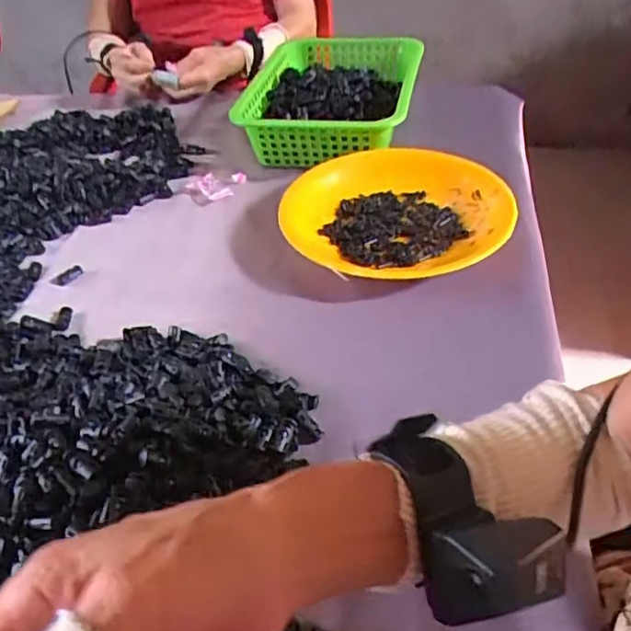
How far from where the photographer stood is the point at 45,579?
190 mm

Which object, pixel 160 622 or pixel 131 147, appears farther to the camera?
pixel 131 147

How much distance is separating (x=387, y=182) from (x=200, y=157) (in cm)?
28.2

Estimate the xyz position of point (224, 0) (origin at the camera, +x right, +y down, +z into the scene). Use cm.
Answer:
(-15.5, -53.9, 103.6)

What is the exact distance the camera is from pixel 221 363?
523 millimetres

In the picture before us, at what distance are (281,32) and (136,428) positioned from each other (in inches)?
35.53

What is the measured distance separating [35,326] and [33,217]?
0.686 feet

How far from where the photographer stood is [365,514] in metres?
0.25

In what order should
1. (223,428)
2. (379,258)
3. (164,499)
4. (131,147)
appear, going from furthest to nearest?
(131,147) > (379,258) > (223,428) > (164,499)

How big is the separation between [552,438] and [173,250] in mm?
511

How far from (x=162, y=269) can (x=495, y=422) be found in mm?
465

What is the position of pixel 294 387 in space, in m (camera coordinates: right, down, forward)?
(-0.017, 0.059, 0.498)

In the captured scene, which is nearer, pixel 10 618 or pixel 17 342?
pixel 10 618

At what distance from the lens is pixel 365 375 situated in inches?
20.59

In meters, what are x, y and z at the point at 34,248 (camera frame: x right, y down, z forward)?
(-0.326, -0.077, 0.702)

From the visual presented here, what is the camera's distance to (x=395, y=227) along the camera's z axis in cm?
67.7

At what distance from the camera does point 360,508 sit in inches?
9.63

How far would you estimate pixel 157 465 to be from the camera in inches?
16.25

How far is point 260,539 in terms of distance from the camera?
20.9 centimetres

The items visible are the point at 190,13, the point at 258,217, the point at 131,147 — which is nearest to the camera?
the point at 258,217

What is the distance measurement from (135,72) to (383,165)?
0.45 metres

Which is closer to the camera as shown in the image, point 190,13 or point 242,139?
point 242,139

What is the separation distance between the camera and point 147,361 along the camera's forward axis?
51.8cm
